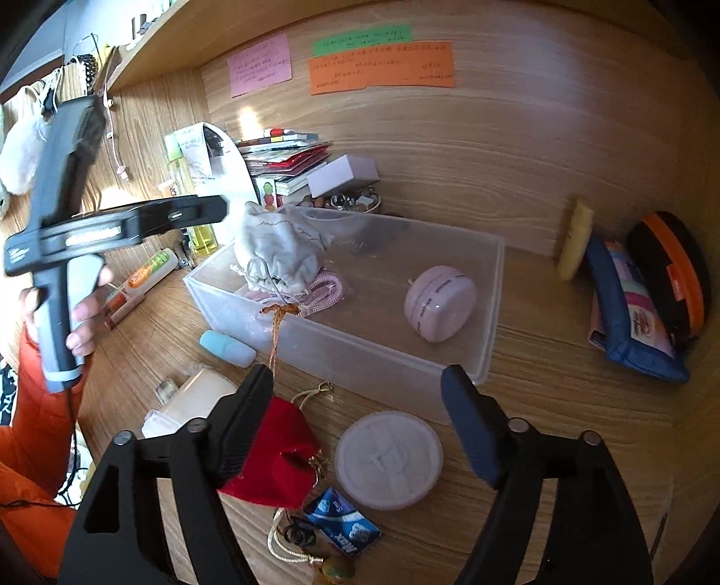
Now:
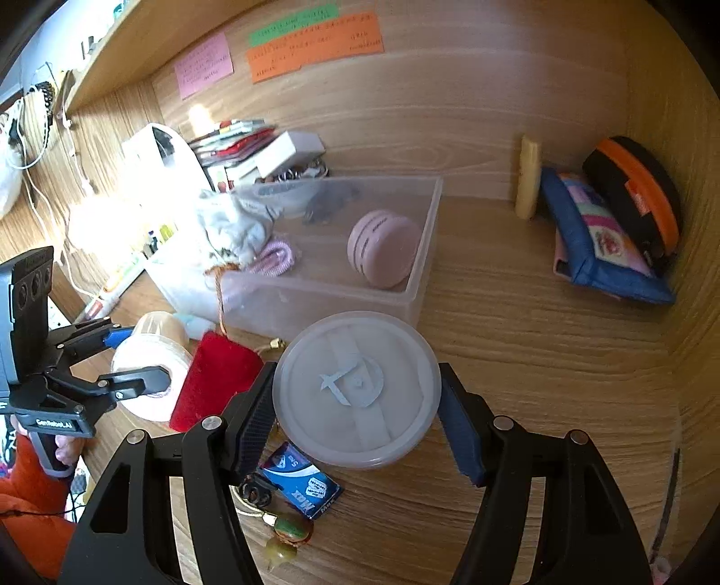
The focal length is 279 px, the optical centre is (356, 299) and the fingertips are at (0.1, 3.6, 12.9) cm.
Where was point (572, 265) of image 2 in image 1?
[609, 343]
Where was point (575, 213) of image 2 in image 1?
[618, 290]
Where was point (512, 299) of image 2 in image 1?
[548, 366]
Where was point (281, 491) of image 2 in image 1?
[324, 533]
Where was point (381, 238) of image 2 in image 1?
[445, 302]
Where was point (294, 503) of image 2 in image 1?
[337, 545]
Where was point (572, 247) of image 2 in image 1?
[611, 325]
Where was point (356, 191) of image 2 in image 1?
[408, 228]
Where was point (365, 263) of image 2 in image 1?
[424, 324]
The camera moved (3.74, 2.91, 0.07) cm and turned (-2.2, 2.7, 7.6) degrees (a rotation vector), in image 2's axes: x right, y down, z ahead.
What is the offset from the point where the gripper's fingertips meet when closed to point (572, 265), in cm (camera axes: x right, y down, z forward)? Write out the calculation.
Match in image 1: (609, 343)
Lens distortion: too large to triangulate
Depth by eye ≈ 17.2 cm
Right of the camera ≈ 17.2 cm
Down from the camera ≈ -2.7 cm
From the fingertips = (right, down, depth) − fingertips = (17.2, -2.7, 17.2) − (0.1, 3.6, 12.9) = (17.1, -6.3, 4.3) cm
Would closing now pinch that exact spot? no
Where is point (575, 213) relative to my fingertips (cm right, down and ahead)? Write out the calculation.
Match in image 1: (618, 290)
Lens distortion: too large to triangulate
Depth by eye ≈ 18.4 cm
Right of the camera ≈ 19.7 cm
Down from the camera ≈ -7.7 cm
From the fingertips = (right, down, depth) − fingertips = (19.7, -7.7, 18.4) − (0.1, 3.6, 12.9) = (19.6, -11.3, 5.5) cm
Would closing now pinch that exact spot? no
